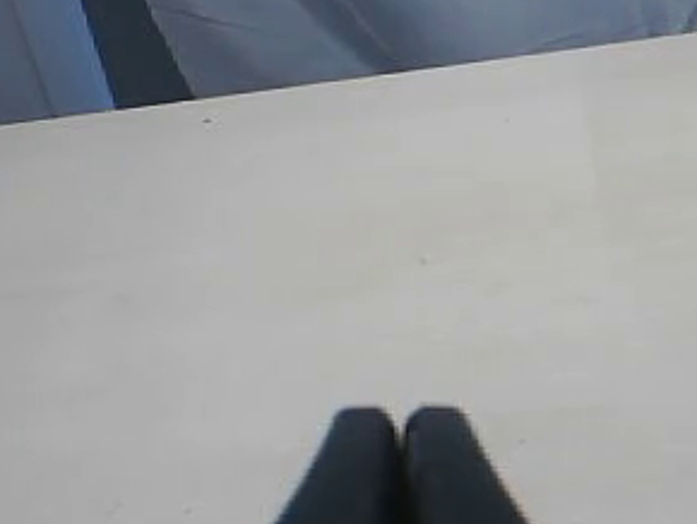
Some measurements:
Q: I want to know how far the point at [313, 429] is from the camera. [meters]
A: The point at [313, 429] sits about 0.438 meters away.
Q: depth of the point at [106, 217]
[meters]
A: The point at [106, 217] sits about 0.612 meters away.
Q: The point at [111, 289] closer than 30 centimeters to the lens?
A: No
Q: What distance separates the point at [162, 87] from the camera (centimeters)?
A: Its depth is about 110.8 centimeters.
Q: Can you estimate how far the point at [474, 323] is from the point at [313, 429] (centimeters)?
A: Around 8.1 centimeters.
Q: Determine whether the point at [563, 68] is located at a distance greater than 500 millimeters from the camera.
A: Yes
